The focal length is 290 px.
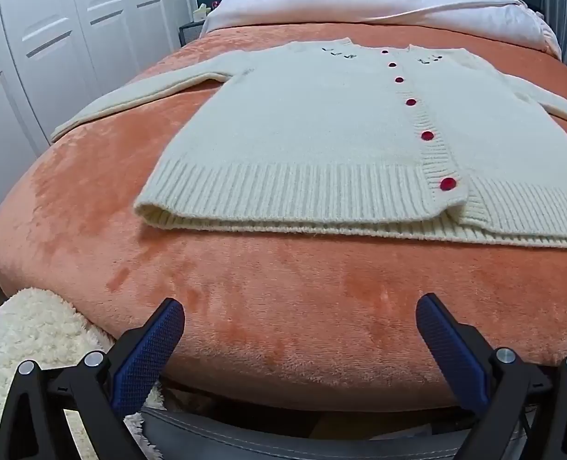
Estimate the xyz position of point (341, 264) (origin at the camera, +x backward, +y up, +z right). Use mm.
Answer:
(-170, -21, 35)

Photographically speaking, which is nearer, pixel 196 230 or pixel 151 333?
pixel 151 333

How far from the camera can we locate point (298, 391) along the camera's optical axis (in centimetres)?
14.6

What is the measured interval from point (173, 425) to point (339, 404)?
107 mm

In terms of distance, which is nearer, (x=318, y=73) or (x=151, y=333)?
(x=151, y=333)

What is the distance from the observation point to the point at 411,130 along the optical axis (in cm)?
23.9

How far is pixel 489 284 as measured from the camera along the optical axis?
145 millimetres

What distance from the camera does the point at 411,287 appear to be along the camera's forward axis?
6.07 inches

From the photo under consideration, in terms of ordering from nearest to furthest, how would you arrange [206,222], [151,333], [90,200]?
[151,333] < [206,222] < [90,200]

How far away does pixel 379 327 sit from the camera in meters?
0.144

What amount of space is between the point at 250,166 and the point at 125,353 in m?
0.178

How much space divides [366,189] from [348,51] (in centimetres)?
41.0

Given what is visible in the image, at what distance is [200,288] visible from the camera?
0.555 ft

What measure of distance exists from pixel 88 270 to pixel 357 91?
1.125 ft

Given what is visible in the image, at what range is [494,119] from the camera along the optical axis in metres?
0.252

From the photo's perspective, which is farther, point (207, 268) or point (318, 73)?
point (318, 73)

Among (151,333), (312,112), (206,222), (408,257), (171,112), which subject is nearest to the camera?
(151,333)

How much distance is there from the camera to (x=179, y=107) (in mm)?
353

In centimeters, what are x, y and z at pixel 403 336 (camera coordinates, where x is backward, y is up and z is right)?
(-13.8, -5.9, 6.5)

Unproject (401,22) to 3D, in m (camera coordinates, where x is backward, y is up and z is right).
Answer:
(-0.782, 0.773, 0.432)

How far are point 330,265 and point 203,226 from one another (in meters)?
0.090

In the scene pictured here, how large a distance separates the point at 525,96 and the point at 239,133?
44.5 cm

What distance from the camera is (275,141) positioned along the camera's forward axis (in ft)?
0.801
